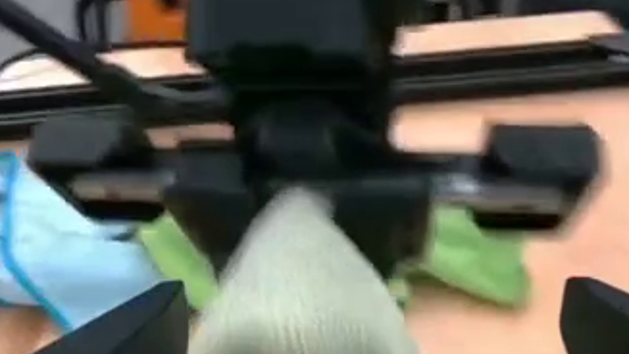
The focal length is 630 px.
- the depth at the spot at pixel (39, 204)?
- 49.0 centimeters
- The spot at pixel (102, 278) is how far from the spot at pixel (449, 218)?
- 24.3 centimeters
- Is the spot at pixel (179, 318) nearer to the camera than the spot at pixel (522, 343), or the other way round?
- the spot at pixel (179, 318)
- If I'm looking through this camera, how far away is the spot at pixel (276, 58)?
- 16.7 centimeters
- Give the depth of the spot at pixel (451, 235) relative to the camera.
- 43.0 centimeters
